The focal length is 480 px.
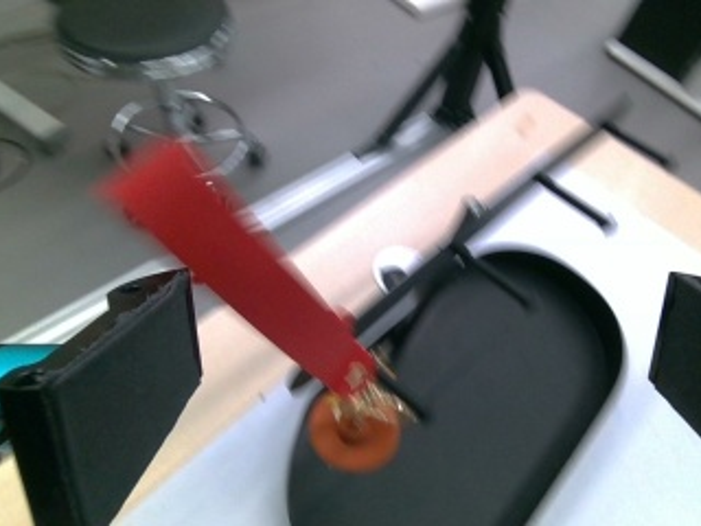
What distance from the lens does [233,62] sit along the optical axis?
1.567m

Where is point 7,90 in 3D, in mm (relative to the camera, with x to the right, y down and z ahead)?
(-893, -449, 1285)

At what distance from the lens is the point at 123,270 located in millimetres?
1112

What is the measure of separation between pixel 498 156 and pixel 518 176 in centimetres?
3.4

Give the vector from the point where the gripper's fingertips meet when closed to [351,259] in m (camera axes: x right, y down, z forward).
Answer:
(-0.014, -0.011, 0.328)

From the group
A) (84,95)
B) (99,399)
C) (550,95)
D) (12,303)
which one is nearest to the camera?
(99,399)

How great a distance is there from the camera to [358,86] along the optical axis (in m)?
1.560

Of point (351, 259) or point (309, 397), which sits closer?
point (309, 397)

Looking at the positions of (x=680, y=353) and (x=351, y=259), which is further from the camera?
(x=351, y=259)

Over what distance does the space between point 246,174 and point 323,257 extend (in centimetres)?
93.0

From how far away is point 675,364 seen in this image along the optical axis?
85mm

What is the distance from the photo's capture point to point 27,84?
1.417 m

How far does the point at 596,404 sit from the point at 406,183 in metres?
0.276

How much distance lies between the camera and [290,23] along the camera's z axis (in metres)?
1.718

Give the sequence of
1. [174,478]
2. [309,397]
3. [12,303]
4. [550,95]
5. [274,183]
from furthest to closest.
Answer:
[550,95] > [274,183] > [12,303] > [309,397] > [174,478]

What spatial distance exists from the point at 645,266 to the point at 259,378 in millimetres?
372

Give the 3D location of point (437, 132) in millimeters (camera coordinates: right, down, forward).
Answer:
(271, -405, 1465)

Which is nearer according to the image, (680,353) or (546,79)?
(680,353)

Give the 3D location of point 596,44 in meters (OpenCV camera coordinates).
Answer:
(0.995, -0.880, 1.852)

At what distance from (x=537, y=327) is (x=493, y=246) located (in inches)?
3.44

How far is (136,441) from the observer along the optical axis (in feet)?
0.240

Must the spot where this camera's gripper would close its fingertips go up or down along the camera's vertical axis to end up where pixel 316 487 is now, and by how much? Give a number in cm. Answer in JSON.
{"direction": "down", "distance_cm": 14.0}

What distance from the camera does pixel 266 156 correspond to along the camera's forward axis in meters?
1.322

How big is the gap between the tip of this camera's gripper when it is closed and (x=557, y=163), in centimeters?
16.2

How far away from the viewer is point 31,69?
1454 millimetres

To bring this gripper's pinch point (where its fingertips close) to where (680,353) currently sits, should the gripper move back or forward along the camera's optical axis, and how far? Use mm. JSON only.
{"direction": "back", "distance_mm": 29}

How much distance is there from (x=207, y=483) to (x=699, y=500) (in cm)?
34.7
